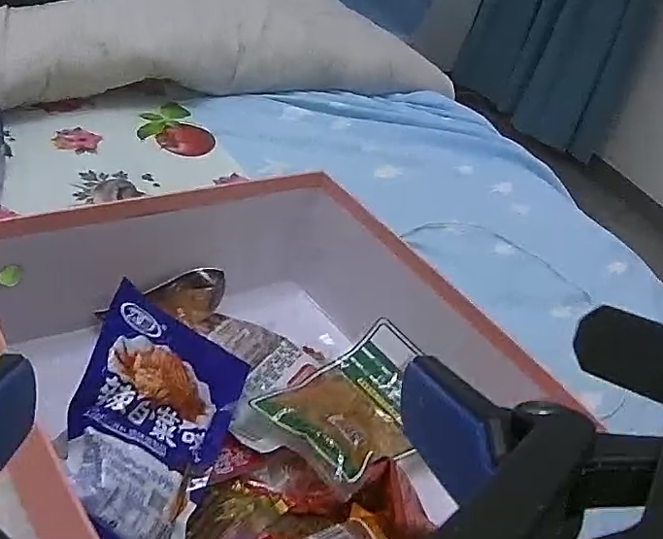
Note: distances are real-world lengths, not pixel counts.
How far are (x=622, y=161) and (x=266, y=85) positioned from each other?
73.08 inches

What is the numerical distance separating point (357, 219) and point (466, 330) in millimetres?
132

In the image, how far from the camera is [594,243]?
90.4 centimetres

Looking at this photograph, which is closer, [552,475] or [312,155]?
[552,475]

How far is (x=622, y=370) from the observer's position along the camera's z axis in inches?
6.95

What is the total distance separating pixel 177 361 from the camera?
467 millimetres

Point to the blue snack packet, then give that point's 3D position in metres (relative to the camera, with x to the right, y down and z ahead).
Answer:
(159, 406), at (-0.106, 0.088, 0.446)

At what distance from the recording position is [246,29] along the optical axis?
920mm

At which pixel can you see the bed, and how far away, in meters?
(494, 192), 0.926 meters

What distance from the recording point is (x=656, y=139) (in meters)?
2.275

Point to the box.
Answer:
[436,269]

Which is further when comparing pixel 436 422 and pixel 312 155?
pixel 312 155

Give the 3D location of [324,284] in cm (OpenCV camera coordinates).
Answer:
(-0.6, 1.3, 63.7)

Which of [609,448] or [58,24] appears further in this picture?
[58,24]

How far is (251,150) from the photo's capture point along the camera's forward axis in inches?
32.72

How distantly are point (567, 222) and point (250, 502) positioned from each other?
638 mm

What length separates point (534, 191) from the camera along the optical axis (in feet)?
3.206

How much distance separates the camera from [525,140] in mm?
2501

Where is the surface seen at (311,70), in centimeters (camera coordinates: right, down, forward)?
(-2.4, -26.8, 95.9)

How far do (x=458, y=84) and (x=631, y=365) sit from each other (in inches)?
102.45
